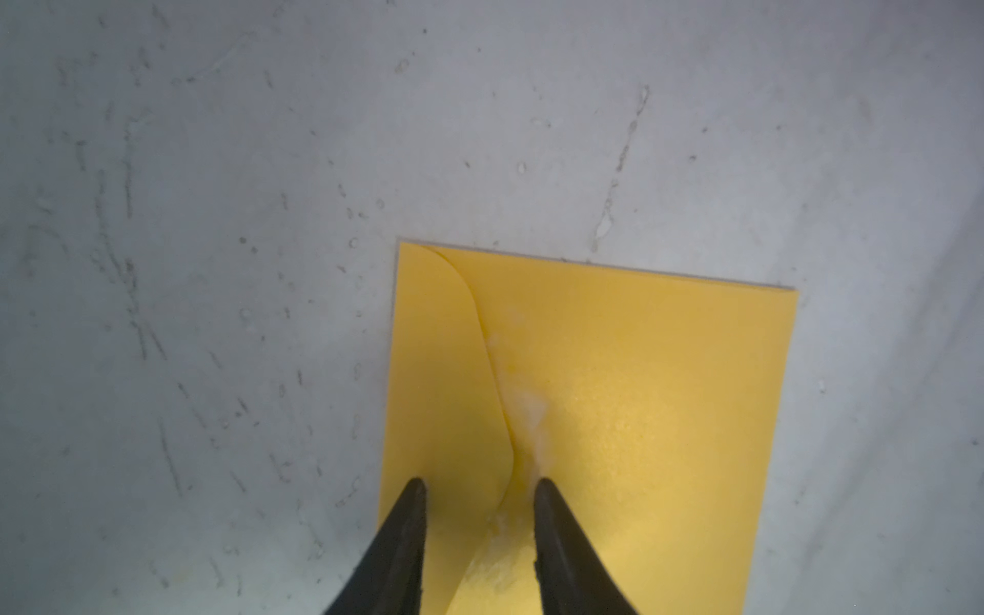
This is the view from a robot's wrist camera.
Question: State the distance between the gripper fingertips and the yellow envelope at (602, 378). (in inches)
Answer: Approx. 1.8 inches.

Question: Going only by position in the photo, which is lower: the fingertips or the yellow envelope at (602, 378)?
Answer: The fingertips.

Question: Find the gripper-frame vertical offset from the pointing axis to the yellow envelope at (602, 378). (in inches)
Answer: 1.0 inches up.

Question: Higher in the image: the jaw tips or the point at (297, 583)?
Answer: The jaw tips.

